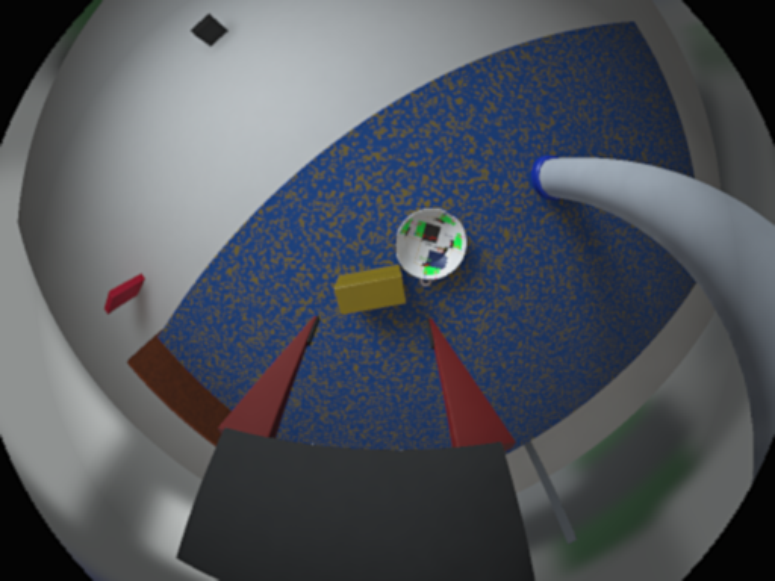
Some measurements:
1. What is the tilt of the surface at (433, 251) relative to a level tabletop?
about 1 deg
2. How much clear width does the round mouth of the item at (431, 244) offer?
about 0.12 m
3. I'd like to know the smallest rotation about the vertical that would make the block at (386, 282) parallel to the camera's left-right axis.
about 10 deg
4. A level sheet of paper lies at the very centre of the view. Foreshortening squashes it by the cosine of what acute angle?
about 22 deg
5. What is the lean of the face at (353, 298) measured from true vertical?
about 90 deg
